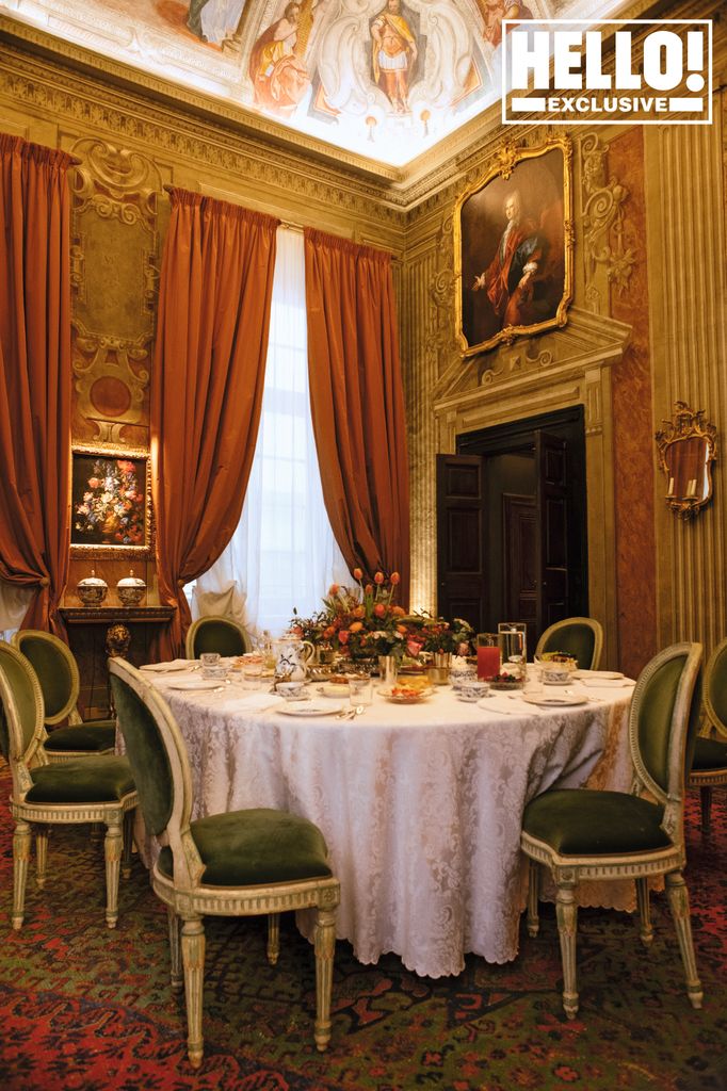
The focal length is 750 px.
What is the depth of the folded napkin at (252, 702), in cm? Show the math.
Edge pixels: (222, 704), (283, 701)
Actual span ≈ 20.7 cm
Span in the image = √((283 - 222)² + (704 - 701)²) = 61 px
Distance from the camera = focal length × actual span / span in the image = 750 × 20.7 / 61 = 254.5 cm
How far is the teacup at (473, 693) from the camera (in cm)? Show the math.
Edge pixels: (456, 691), (489, 691)
Actual span ≈ 11.4 cm
Span in the image = 489 - 456 = 33 px
Distance from the camera = focal length × actual span / span in the image = 750 × 11.4 / 33 = 259.1 cm
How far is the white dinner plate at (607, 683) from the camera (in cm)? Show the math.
Edge pixels: (582, 685), (635, 683)
Actual span ≈ 21.3 cm
Span in the image = √((635 - 582)² + (685 - 683)²) = 53 px
Distance from the camera = focal length × actual span / span in the image = 750 × 21.3 / 53 = 301.4 cm
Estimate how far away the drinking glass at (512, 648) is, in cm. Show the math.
Edge pixels: (512, 623), (515, 679)
Actual span ≈ 23.1 cm
Span in the image = √((515 - 512)² + (679 - 623)²) = 56 px
Distance from the camera = focal length × actual span / span in the image = 750 × 23.1 / 56 = 309.4 cm
